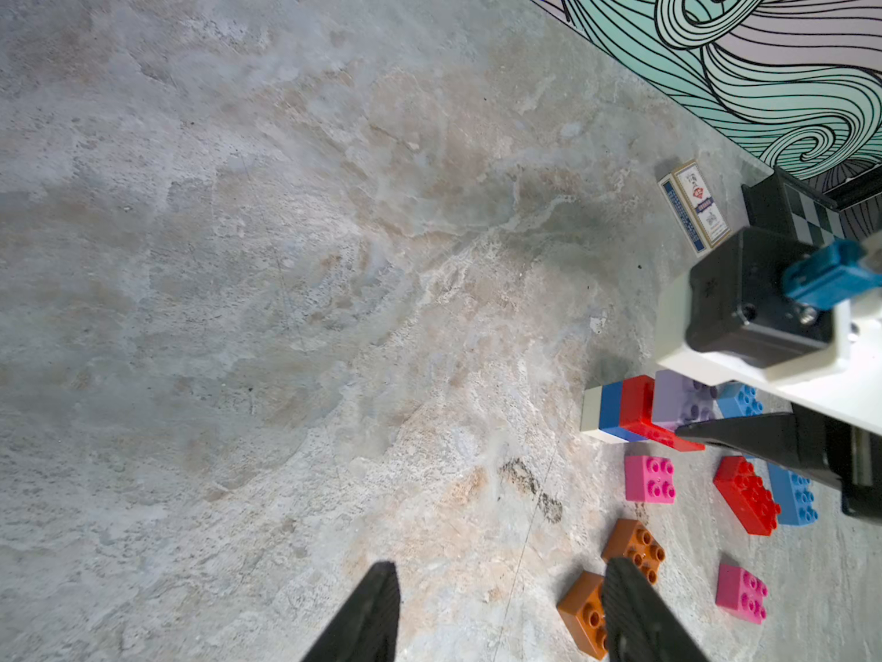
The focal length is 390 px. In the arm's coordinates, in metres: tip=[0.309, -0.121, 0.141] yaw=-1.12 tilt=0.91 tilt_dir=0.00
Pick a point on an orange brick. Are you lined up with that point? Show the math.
Orange brick: pixel (578, 607)
Spot straight below the gripper: (373, 530)
Gap right in the image ≈ 0.127 m
Gap up in the image ≈ -0.046 m
Image right, in the arm's axes = (cos(yaw), sin(yaw)) = (cos(-1.12), sin(-1.12)) = (0.436, -0.900)
Image up, in the arm's axes = (-sin(yaw), cos(yaw)) = (0.900, 0.436)
Move = gap right * image right + gap up * image up = 0.127 * (0.436, -0.900) + (-0.046) * (0.900, 0.436) = (0.014, -0.134) m
Target = tip + move = (0.309, -0.121) + (0.014, -0.134) = (0.323, -0.255) m
Length of the move = sqrt(0.014^2 + (-0.134)^2) = 0.135 m
Lined up (within 0.02 m)? 0.135 >= 0.02, so no
